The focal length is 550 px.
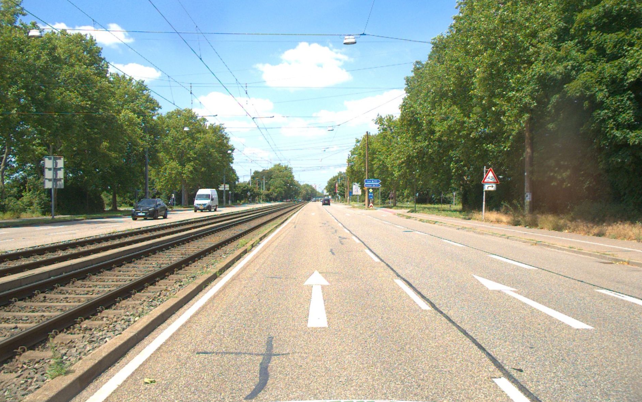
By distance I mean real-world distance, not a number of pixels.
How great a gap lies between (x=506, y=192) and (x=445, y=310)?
3812cm

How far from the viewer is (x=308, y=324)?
680cm

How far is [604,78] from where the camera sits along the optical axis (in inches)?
813

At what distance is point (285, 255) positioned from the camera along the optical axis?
1478 cm

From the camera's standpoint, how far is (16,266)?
520 inches

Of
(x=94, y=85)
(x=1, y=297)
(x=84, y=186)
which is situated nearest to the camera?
(x=1, y=297)

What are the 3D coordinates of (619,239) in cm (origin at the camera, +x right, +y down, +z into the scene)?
(1102, 135, 2011)

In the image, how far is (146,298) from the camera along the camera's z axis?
28.0ft

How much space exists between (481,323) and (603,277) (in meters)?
6.09

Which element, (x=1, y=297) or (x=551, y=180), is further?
(x=551, y=180)

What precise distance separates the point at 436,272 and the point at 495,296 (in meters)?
3.05

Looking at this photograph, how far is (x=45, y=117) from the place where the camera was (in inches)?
1768

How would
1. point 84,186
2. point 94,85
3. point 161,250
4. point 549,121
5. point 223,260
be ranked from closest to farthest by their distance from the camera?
point 223,260 → point 161,250 → point 549,121 → point 94,85 → point 84,186

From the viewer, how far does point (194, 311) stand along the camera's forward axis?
7.56 meters

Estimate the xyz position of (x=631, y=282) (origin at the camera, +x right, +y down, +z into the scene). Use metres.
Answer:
(6.07, 1.52, 10.64)

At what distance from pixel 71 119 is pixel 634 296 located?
48.5 m

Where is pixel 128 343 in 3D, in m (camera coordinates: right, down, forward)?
(-1.91, 1.34, 5.46)

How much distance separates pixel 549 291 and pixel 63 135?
47399 millimetres

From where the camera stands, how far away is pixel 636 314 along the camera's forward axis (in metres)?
7.54

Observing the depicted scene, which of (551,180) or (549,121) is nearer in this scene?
(549,121)

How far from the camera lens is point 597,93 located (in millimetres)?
20239

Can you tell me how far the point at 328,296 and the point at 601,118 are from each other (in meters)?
16.1

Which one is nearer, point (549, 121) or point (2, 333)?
point (2, 333)
